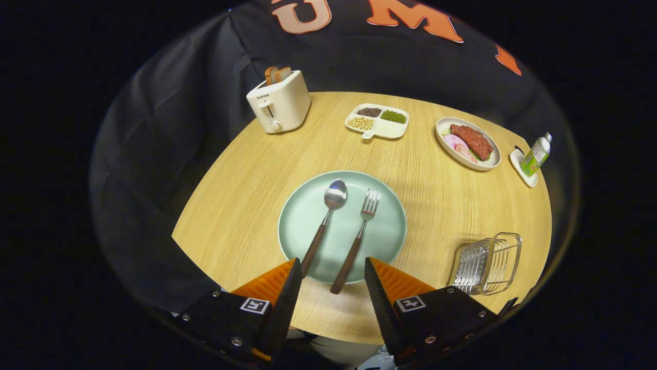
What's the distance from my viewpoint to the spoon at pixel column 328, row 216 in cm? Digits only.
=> 28.5
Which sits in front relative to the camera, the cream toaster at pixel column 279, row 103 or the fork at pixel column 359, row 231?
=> fork
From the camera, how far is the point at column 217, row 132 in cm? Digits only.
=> 71.2
